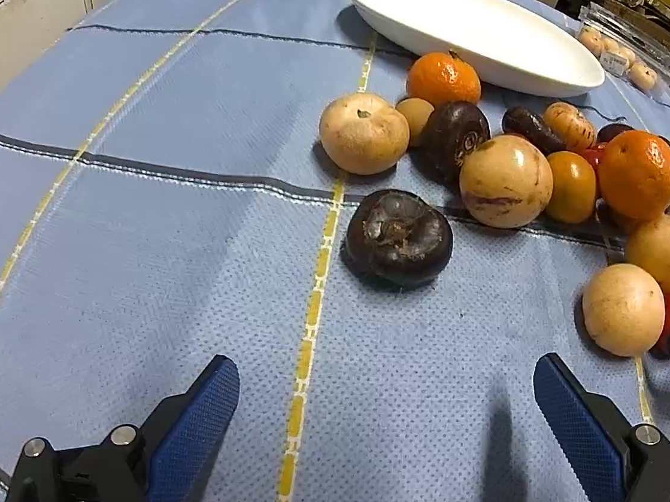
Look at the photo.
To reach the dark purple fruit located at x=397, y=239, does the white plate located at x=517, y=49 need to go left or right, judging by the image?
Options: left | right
left
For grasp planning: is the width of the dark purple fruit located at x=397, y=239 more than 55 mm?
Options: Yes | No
No
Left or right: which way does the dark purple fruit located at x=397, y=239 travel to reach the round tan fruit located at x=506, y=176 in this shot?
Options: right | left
right
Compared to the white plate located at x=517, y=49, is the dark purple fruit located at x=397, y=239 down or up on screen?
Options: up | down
down
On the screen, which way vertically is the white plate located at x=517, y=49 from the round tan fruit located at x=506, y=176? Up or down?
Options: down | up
up
